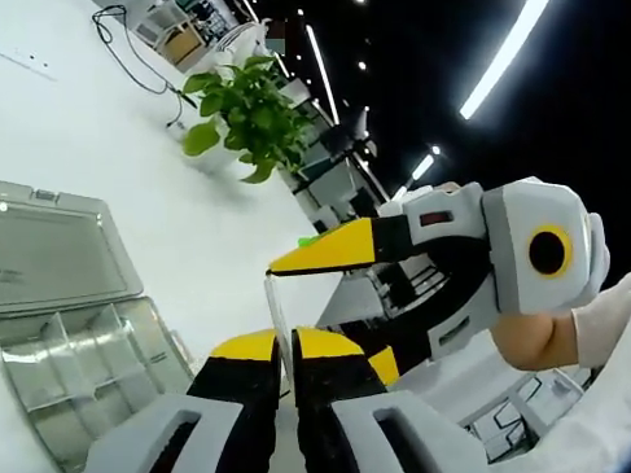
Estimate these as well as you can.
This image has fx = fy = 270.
The range from the camera to the spot at pixel (x=508, y=248) is 0.4 feet.
The camera's distance to the spot at pixel (x=434, y=128) is greater than its distance to the spot at pixel (x=511, y=302) by 12.0 feet.
The actual distance between the spot at pixel (x=434, y=128) and the spot at pixel (x=239, y=318) is close to 14.2 feet.
For the spot at pixel (x=185, y=56) versus the spot at pixel (x=372, y=156), the deeper object is the spot at pixel (x=372, y=156).
